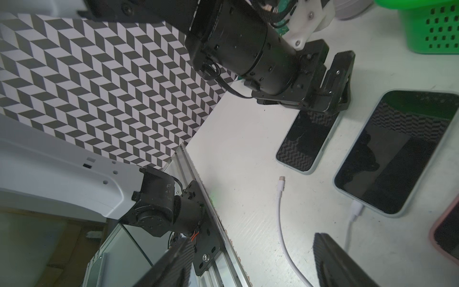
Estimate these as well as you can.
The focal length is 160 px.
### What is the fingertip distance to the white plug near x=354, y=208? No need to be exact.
Around 17 cm.

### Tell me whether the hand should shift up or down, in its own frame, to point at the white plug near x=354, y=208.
Down.

